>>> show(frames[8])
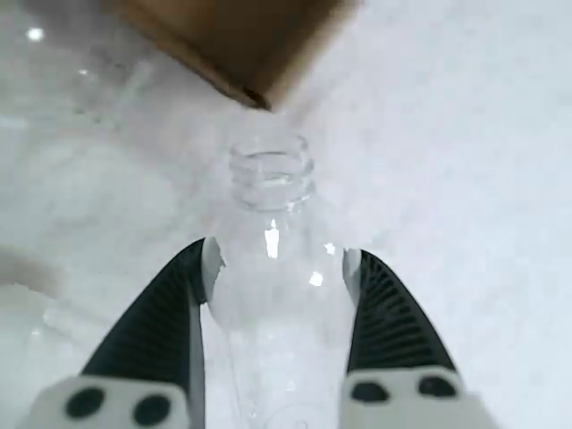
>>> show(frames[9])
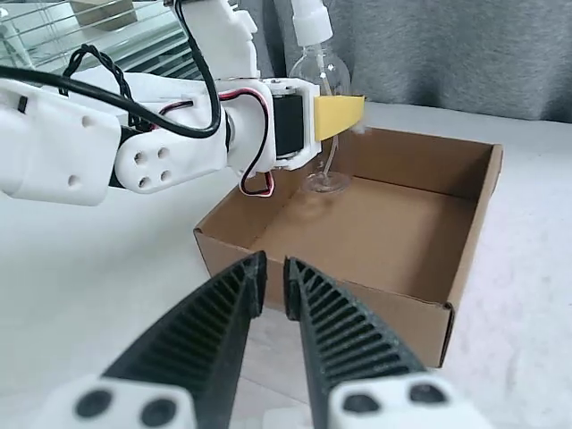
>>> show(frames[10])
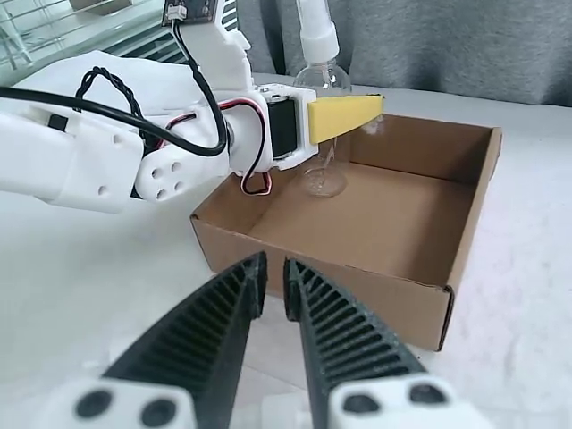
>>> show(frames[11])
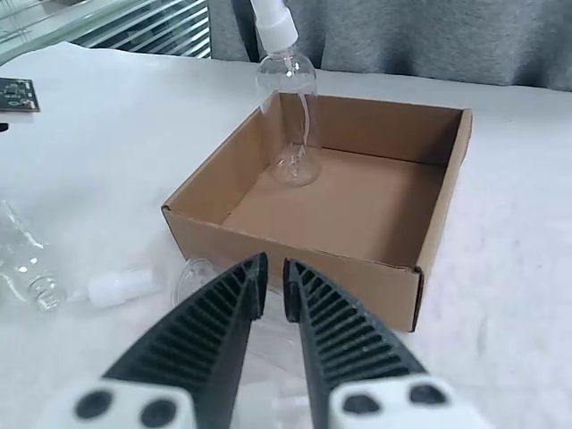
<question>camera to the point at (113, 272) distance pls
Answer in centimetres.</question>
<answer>28.9cm.</answer>
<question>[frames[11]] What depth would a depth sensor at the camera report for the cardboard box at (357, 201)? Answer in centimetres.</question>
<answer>32.2cm.</answer>
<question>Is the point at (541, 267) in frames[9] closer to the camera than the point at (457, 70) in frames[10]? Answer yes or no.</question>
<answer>Yes.</answer>
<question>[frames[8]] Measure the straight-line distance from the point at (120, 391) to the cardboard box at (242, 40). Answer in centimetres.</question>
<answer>12.4cm.</answer>
